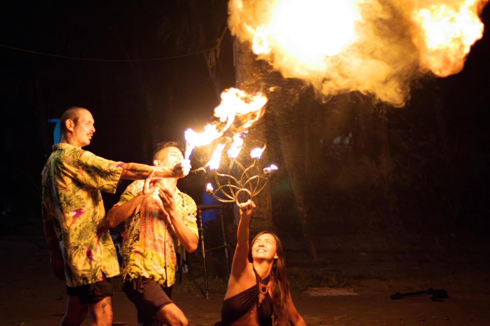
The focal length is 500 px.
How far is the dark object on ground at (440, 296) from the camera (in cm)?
685.2
